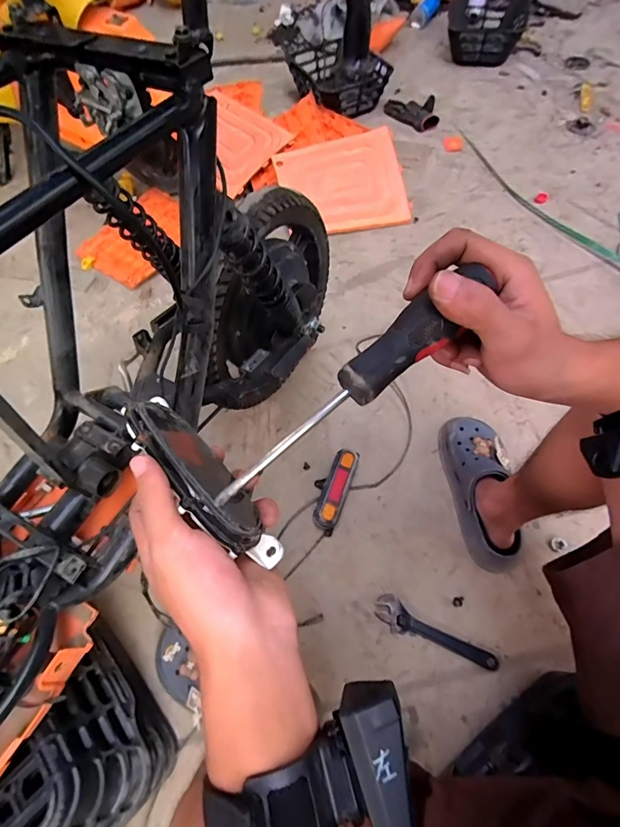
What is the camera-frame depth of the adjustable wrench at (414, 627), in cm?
65.3
